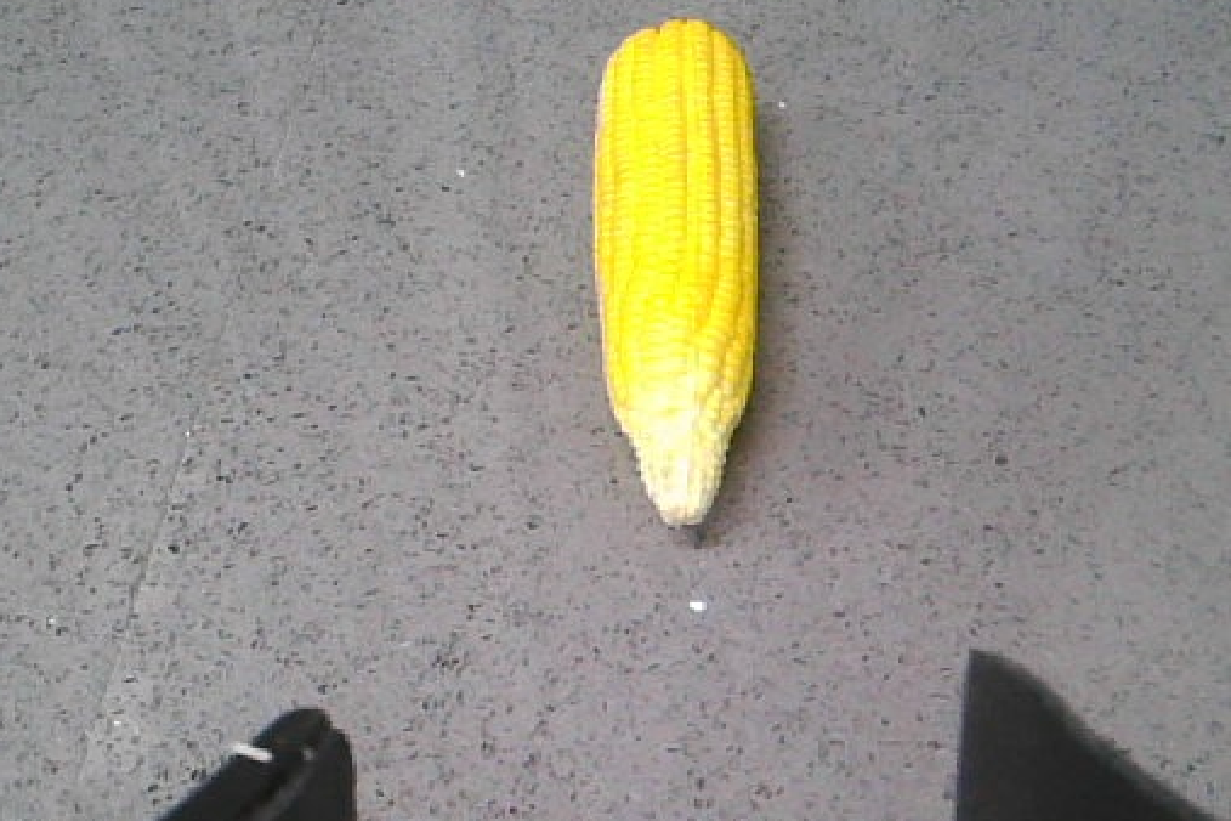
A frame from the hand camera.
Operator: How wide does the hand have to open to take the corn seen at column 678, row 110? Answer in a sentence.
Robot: The physical width of the corn seen at column 678, row 110 comes out to 4.6cm.
